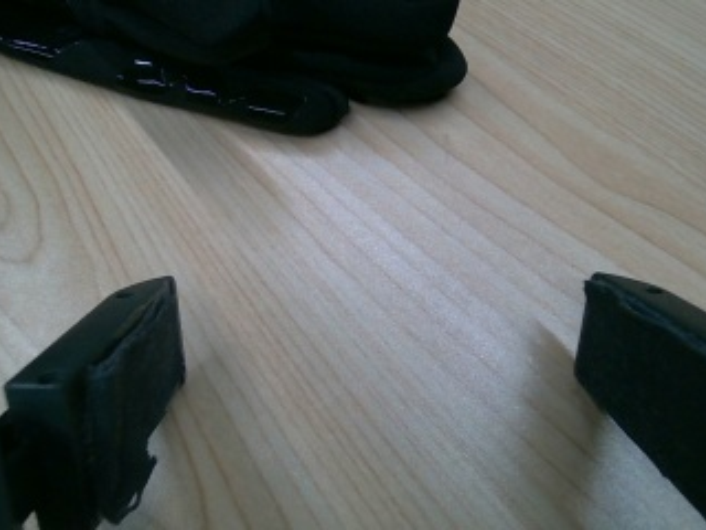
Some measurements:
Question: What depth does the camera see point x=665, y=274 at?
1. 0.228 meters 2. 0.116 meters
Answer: 2

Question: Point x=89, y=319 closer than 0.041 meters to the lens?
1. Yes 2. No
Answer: 2

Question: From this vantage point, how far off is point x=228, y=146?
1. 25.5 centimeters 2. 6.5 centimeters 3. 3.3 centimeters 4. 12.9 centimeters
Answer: 4

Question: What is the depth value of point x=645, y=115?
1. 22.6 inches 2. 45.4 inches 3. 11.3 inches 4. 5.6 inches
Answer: 4

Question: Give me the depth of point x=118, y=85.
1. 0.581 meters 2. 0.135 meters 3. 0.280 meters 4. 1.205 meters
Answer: 2

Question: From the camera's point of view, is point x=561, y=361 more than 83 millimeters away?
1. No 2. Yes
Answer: 2

